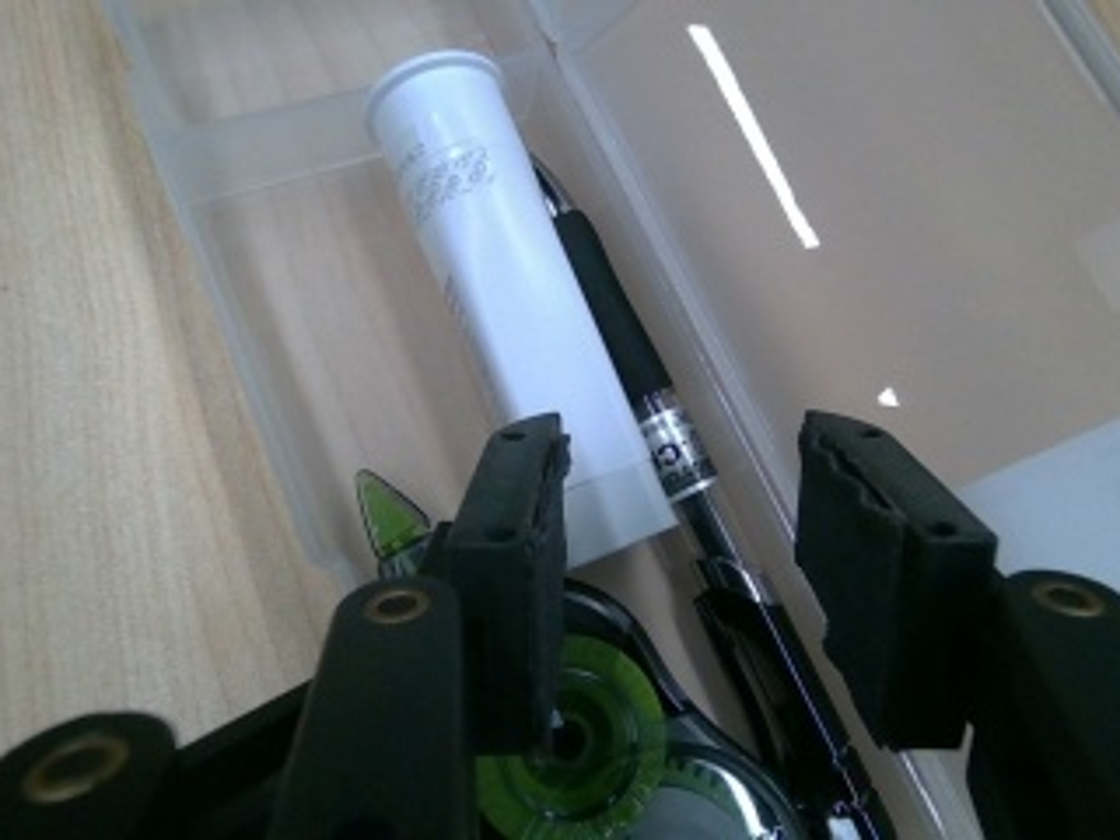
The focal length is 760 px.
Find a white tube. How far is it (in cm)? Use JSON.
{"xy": [498, 299], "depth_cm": 12.3}
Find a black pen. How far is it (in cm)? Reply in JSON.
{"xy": [649, 404], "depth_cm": 13.7}
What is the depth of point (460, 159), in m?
0.126
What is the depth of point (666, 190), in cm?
16.3
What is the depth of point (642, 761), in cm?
11.4
